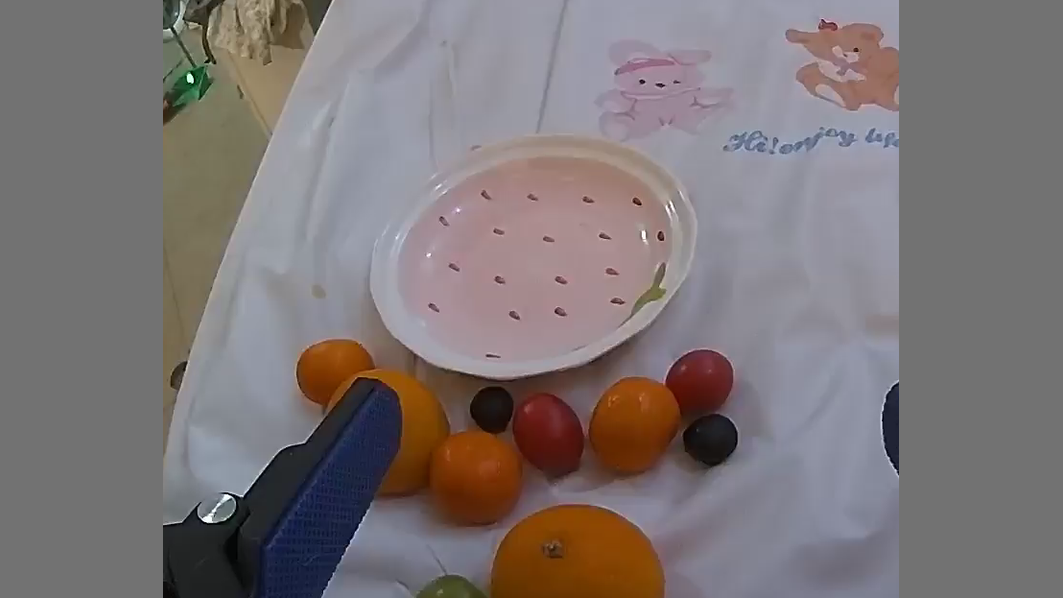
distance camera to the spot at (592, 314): 338 mm
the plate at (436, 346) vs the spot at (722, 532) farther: the plate at (436, 346)
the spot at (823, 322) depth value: 280 mm
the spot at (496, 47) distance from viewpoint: 552 mm
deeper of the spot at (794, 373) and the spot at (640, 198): the spot at (640, 198)
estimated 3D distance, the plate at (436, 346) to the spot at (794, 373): 186 mm
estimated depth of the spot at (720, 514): 225 mm
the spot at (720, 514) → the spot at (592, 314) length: 146 mm
